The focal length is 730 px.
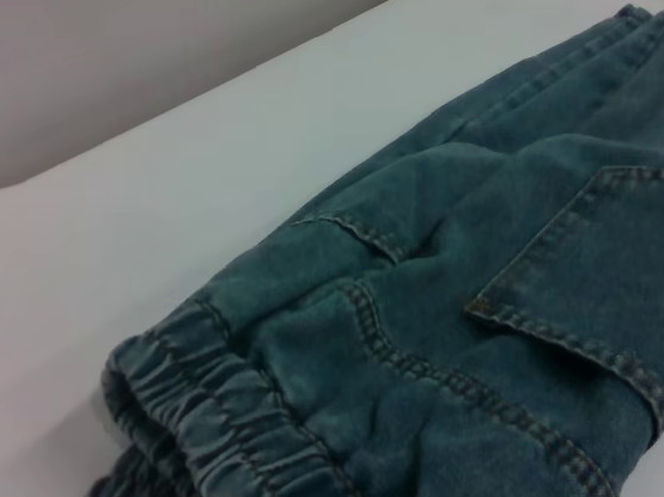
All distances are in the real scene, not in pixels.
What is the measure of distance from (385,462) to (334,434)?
19mm

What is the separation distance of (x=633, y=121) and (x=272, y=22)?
0.226 m

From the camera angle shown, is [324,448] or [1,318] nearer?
[324,448]

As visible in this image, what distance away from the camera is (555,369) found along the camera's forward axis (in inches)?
10.34

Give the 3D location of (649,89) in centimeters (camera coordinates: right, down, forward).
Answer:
(18.3, -9.2, 42.7)

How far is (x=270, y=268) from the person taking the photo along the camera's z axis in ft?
0.929

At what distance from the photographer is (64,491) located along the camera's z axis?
0.258 m

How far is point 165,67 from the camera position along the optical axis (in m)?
0.425

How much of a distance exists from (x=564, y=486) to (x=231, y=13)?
1.083ft

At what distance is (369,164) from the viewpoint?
378 mm

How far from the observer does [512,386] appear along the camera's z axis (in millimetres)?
255

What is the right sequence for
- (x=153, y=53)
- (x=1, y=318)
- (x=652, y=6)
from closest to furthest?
(x=1, y=318) < (x=153, y=53) < (x=652, y=6)

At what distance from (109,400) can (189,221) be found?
11.9cm

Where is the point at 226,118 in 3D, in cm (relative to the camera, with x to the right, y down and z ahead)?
(-5.9, -7.3, 41.0)

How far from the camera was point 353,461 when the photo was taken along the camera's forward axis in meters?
0.227

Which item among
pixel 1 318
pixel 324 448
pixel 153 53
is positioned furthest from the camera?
pixel 153 53

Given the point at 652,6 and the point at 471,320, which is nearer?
the point at 471,320

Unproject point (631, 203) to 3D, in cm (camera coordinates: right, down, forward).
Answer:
(13.3, -2.0, 32.9)

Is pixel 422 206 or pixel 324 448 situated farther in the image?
pixel 422 206

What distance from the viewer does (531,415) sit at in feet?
0.793

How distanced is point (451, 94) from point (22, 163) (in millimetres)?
248

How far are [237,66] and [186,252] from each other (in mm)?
176

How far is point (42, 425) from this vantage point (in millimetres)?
274
